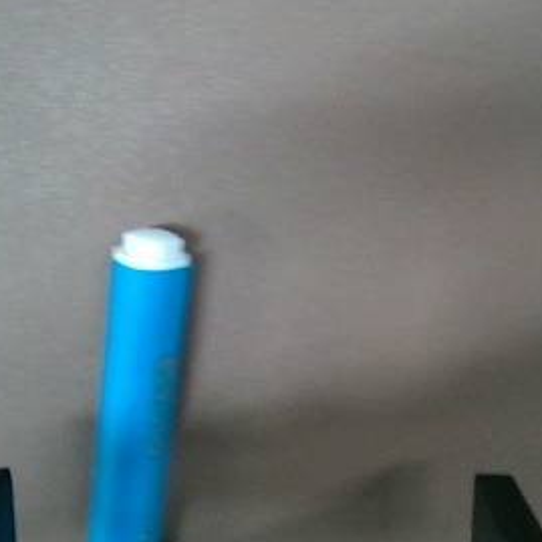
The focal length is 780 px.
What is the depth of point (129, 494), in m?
0.17
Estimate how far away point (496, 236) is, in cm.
16.3
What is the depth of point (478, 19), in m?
0.16
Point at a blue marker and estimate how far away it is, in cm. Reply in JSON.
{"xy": [140, 458], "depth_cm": 16.9}
